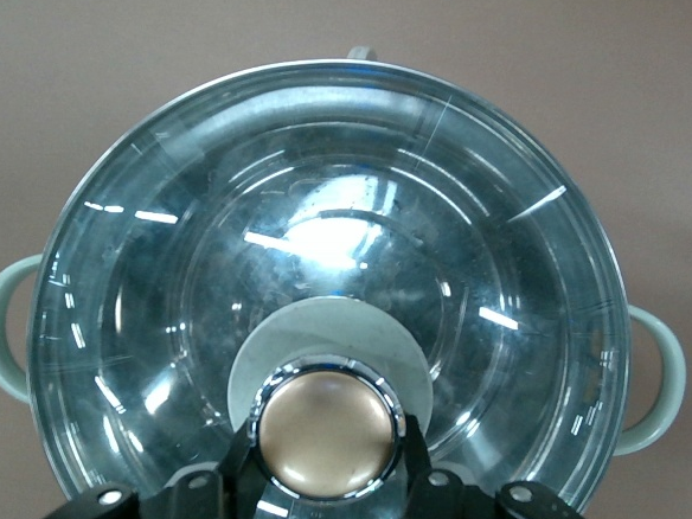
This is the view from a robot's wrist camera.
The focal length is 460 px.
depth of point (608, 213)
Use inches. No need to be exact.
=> ~12 inches
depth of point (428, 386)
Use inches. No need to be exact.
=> ~7 inches
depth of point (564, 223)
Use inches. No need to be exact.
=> ~7 inches
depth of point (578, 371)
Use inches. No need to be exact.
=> ~7 inches
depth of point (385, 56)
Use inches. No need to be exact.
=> ~12 inches
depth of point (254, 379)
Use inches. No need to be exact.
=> ~6 inches
